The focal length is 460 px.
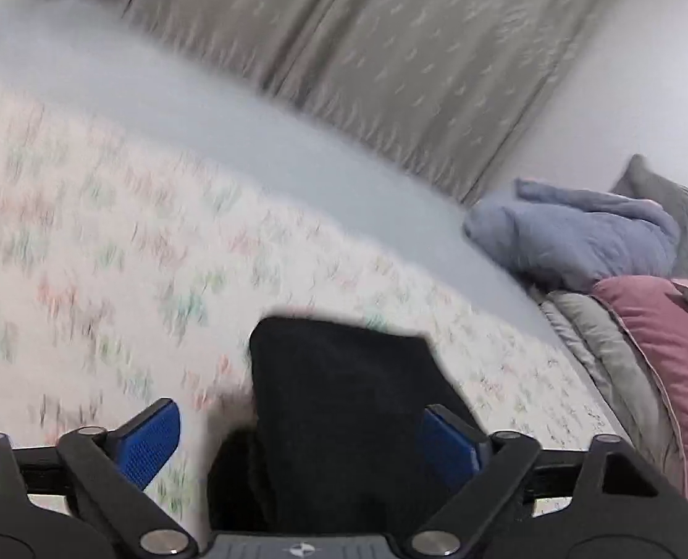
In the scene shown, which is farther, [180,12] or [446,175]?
[446,175]

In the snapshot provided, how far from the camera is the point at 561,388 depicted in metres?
0.626

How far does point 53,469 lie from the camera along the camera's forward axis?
0.075m

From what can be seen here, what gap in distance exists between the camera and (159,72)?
75.2 cm

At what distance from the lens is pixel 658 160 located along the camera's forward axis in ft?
4.851

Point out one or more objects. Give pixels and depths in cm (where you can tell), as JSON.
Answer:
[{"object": "pale grey sheet", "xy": [193, 128], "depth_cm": 60.6}, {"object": "blue blanket", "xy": [576, 239], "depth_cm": 97.9}, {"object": "black pants", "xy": [341, 406]}, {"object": "floral bedspread", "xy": [8, 282], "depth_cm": 22.8}]

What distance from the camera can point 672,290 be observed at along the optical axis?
28.89 inches

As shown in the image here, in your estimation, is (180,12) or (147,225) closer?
(147,225)

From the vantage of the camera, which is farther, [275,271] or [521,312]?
[521,312]

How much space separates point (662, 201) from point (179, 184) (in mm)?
1529

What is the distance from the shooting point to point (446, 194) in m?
2.319

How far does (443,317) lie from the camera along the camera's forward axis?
0.563m

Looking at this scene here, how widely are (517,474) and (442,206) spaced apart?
1.153 m

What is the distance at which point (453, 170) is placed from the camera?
226.6 cm

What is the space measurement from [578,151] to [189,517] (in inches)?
86.43

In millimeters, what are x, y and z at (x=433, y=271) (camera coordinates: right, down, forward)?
(136, -13, 690)

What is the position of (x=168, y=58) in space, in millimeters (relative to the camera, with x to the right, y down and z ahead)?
(-393, -517, 911)

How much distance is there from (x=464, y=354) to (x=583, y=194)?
1003 mm
